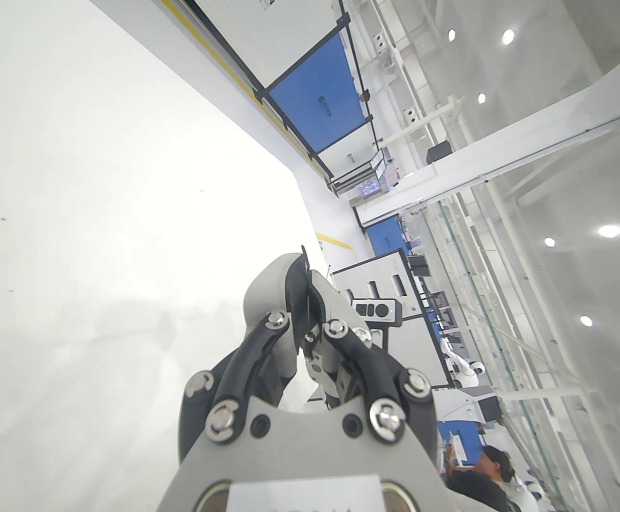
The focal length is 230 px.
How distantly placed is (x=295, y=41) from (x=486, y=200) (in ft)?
13.101

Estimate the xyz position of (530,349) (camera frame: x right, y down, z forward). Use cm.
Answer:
(397.5, 139.2, 376.6)

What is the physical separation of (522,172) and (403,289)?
4006 mm

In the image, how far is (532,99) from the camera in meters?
2.642

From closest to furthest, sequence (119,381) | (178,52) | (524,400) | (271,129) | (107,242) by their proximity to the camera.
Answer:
1. (119,381)
2. (107,242)
3. (178,52)
4. (271,129)
5. (524,400)

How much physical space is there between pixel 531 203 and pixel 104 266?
5.009 meters

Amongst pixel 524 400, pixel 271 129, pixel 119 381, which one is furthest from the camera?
pixel 524 400

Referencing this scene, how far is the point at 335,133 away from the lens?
2846 mm

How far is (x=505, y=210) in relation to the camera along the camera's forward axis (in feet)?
12.201

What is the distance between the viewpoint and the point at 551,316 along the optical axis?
11.384ft

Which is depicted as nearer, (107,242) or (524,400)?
(107,242)

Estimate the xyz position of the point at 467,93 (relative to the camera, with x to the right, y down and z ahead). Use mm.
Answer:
(2736, -2995, 3616)

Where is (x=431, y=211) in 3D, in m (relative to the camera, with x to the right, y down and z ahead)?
(2.595, -1.218, 4.486)

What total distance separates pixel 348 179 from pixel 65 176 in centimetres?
396.9

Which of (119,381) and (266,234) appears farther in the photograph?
(266,234)

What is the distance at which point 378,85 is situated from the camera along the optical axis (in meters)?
4.105

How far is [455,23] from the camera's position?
330.5cm

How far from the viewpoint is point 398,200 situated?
139.00 inches

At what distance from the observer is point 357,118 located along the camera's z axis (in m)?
2.706

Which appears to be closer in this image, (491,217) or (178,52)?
(178,52)

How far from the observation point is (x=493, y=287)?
4113 mm

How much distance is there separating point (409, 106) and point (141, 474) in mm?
5356

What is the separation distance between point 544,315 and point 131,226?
5.355m
